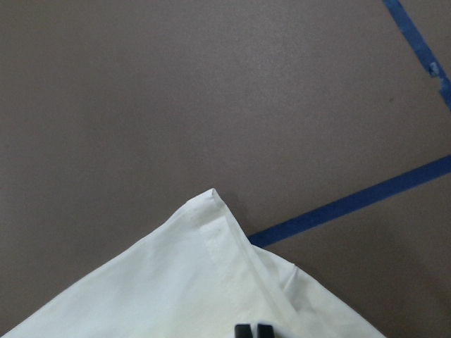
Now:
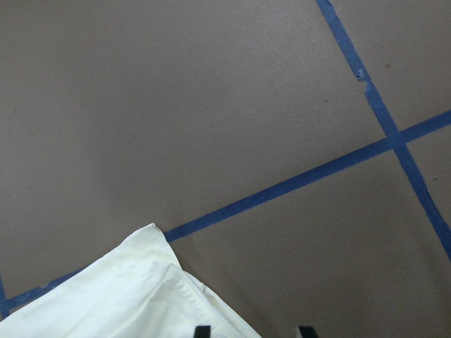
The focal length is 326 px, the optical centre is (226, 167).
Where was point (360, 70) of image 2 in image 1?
[432, 63]
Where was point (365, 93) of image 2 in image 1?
[440, 91]
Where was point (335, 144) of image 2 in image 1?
[407, 152]
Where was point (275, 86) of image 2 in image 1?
[326, 81]
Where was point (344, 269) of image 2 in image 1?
[430, 316]
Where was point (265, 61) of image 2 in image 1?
[312, 52]
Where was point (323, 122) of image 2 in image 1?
[389, 124]
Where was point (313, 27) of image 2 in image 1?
[371, 14]
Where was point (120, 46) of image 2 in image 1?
[129, 32]
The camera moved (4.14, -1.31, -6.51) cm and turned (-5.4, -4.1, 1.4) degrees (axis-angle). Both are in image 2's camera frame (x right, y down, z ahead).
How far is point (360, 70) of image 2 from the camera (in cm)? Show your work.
Same point in image 1: (432, 63)
Lens distortion: small
With the camera's turn undone = (432, 63) rotated by (5.4, 4.1, -1.4) degrees = (472, 16)
Parallax in x = 472 − 360 = 112 px
Pixels from centre = 472 − 226 = 246 px
Depth = (focal length × move right − pixels from centre × move ahead) / parallax = (326 × 4.14 − 246 × (-6.51)) / 112 = (1349.64 − (-1601.46)) / 112 = 2951.1 / 112 = 26.3 cm
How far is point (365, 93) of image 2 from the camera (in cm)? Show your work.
Same point in image 1: (440, 91)
Lens distortion: small
With the camera's turn undone = (440, 91) rotated by (5.4, 4.1, -1.4) degrees = (480, 47)
Parallax in x = 480 − 365 = 115 px
Pixels from centre = 480 − 226 = 254 px
Depth = (focal length × move right − pixels from centre × move ahead) / parallax = (326 × 4.14 − 254 × (-6.51)) / 115 = (1349.64 − (-1653.54)) / 115 = 3003.18 / 115 = 26.1 cm
